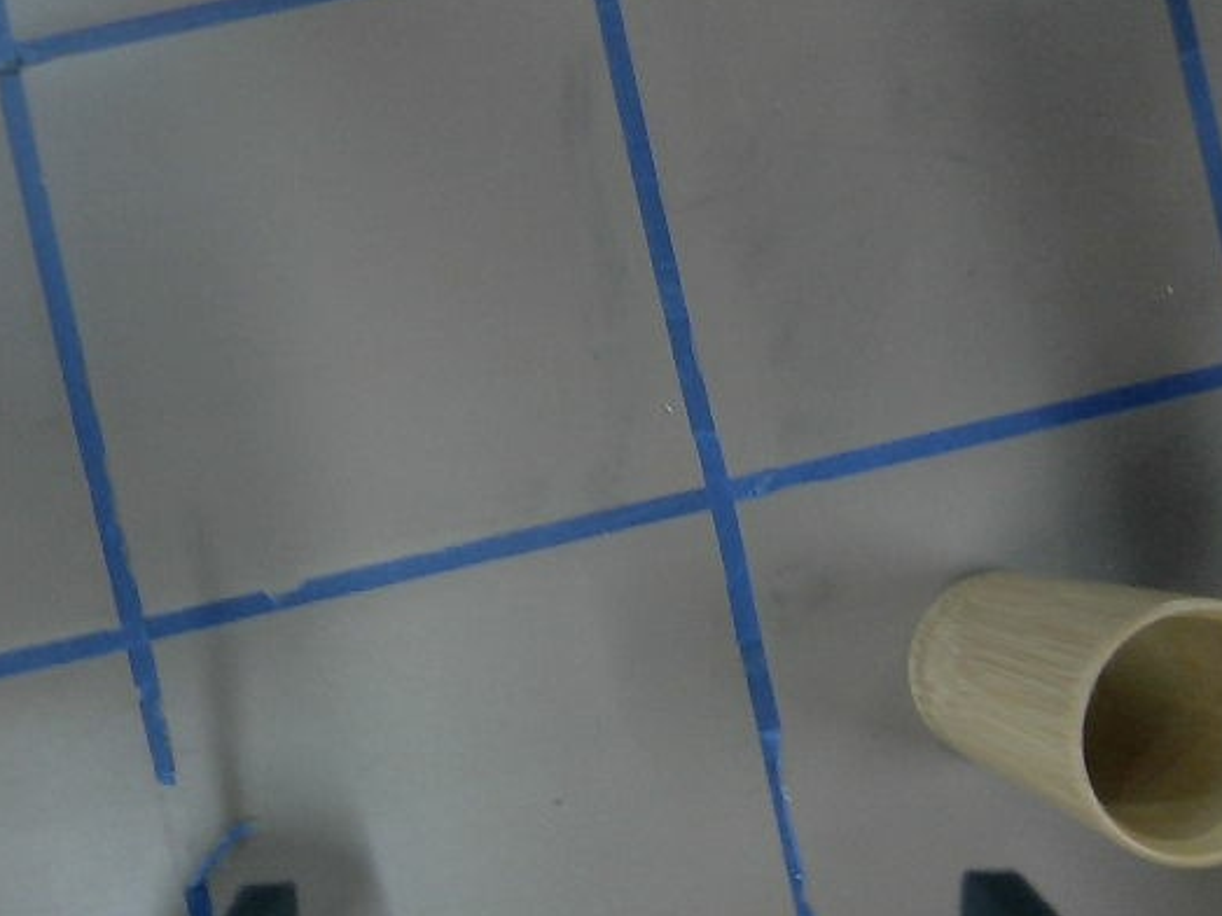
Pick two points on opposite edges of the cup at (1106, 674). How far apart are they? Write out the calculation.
Real size ≈ 7.7 cm
Edge pixels: (1085, 822), (1119, 586)
Apparent size = √((1119 − 1085)² + (822 − 586)²) = 238 px
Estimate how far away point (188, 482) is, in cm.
43.8
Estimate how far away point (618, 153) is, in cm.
44.2
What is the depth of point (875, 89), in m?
0.446
